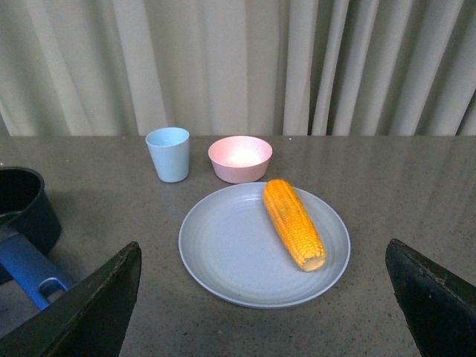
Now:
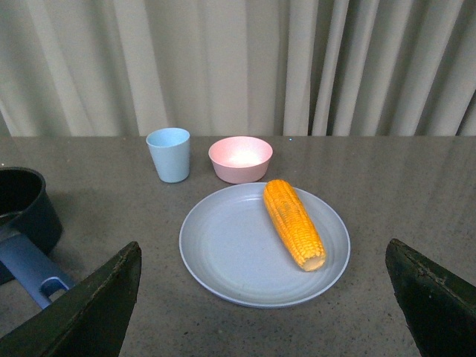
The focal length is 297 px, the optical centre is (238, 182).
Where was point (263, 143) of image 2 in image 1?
[263, 143]
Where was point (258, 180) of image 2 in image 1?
[258, 180]
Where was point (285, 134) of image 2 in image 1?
[285, 133]
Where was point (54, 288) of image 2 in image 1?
[53, 289]
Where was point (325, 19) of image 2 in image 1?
[325, 18]
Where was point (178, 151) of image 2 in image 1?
[177, 150]
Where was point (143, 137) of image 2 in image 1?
[143, 137]
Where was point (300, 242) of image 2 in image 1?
[300, 242]
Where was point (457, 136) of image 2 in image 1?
[457, 136]
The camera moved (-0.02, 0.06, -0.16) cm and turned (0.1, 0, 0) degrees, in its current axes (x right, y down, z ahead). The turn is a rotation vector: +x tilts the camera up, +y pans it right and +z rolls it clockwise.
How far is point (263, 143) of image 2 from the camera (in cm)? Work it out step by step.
Same point in image 1: (263, 143)
Lens distortion: small
Without the rotation = (263, 143) rotated by (-0.1, 0, 0) degrees = (263, 144)
Parallax in y = 144 - 143 = 1 px, too small to triangulate
Estimated depth ≈ 57.8 cm
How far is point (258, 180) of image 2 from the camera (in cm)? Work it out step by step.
Same point in image 1: (258, 180)
Lens distortion: small
Without the rotation = (258, 180) rotated by (-0.1, 0, 0) degrees = (258, 181)
Parallax in y = 181 - 180 = 1 px, too small to triangulate
Estimated depth ≈ 55.9 cm
